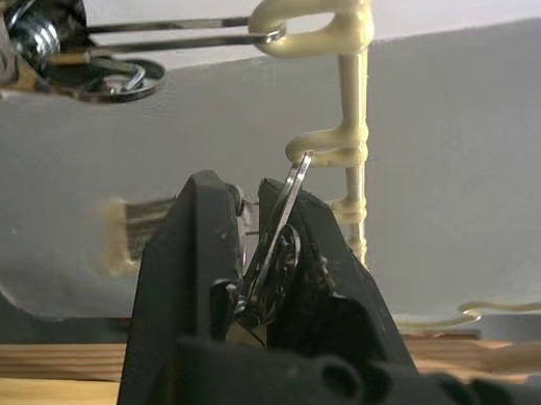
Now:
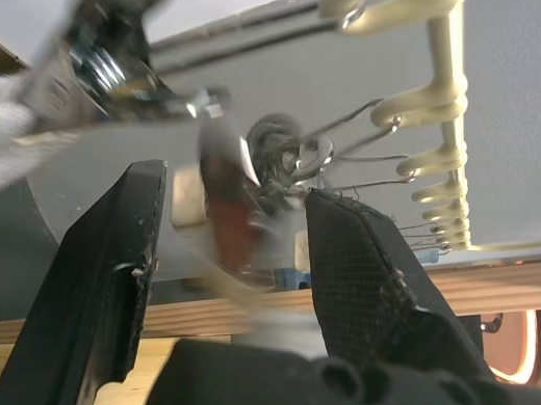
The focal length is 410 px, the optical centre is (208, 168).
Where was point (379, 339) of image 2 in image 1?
on the gripper
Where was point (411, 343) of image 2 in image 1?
on the gripper
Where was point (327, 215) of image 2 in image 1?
on the gripper
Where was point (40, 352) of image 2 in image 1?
on the gripper
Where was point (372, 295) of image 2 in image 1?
on the gripper
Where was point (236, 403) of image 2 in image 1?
on the gripper
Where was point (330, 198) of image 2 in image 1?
on the gripper
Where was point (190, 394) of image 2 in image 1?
on the gripper
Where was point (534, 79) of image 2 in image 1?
[477, 174]
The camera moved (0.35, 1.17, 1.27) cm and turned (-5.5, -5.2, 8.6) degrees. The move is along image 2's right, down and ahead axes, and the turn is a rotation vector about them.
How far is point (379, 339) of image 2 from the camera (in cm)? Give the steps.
Same point in image 1: it moves with the camera, so can't triangulate
Depth ≈ 6.6 cm
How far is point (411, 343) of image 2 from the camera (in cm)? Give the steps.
Same point in image 1: it moves with the camera, so can't triangulate
Depth ≈ 6.2 cm
